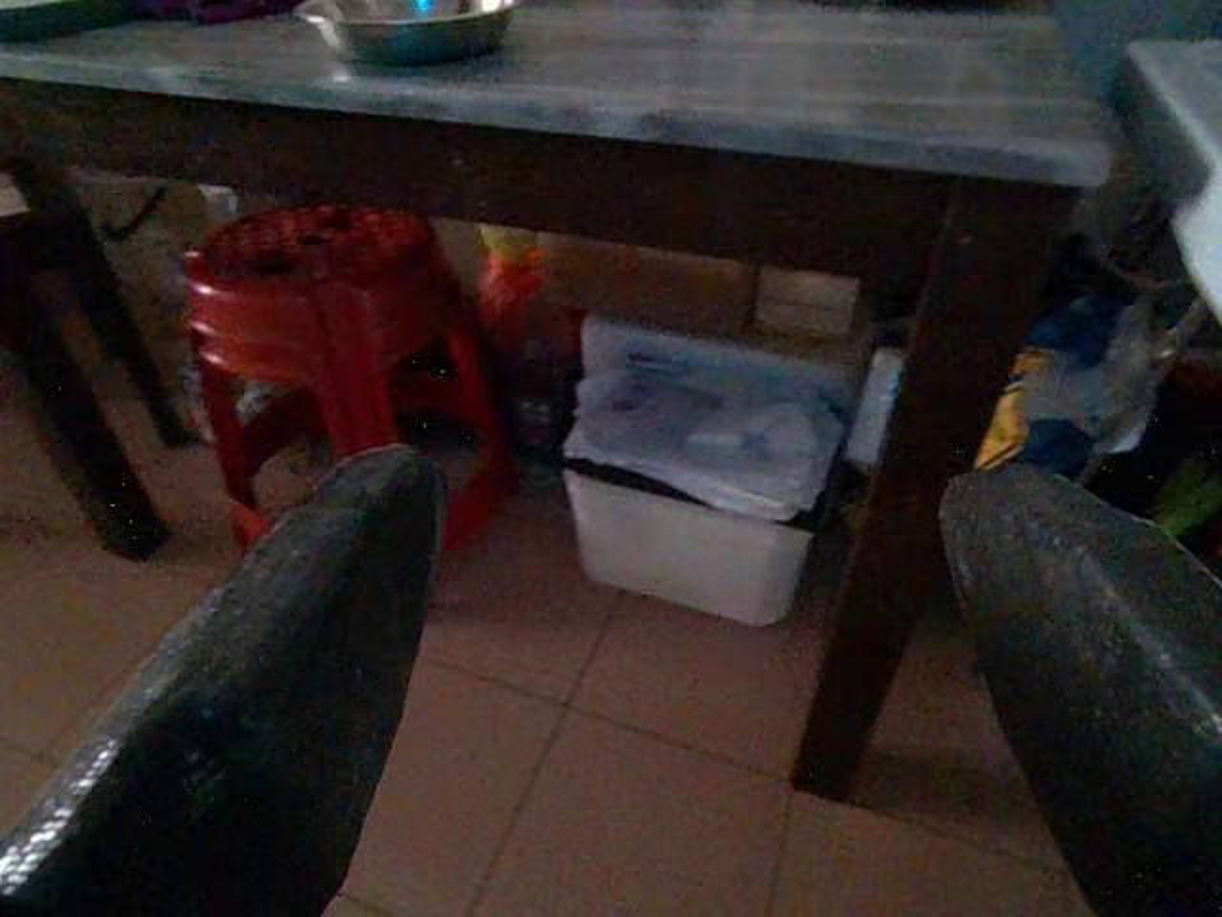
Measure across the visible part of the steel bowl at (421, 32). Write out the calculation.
Actual size ≈ 12.7 cm
Edge pixels: (319, 32), (505, 32)
Apparent size = 505 - 319 = 186 px
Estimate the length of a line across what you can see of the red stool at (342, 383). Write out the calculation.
Actual size ≈ 34.1 cm
Edge pixels: (211, 416), (478, 351)
Apparent size = √((478 - 211)² + (416 - 351)²) = 275 px
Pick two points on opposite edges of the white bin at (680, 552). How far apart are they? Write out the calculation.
Actual size ≈ 28.7 cm
Edge pixels: (577, 526), (797, 582)
Apparent size = √((797 - 577)² + (582 - 526)²) = 227 px
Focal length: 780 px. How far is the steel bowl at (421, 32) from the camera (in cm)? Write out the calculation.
Distance = focal length · actual size / apparent size = 780 · 12.7 / 186 = 53.3 cm
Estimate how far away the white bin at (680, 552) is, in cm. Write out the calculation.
Distance = focal length · actual size / apparent size = 780 · 28.7 / 227 = 98.6 cm
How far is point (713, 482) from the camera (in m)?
0.871
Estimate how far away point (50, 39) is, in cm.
62.6
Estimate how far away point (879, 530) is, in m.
0.587
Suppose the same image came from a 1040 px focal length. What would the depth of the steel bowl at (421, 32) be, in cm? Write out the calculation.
Distance = focal length · actual size / apparent size = 1040 · 12.7 / 186 = 71.0 cm
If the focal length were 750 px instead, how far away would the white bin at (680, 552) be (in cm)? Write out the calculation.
Distance = focal length · actual size / apparent size = 750 · 28.7 / 227 = 94.8 cm
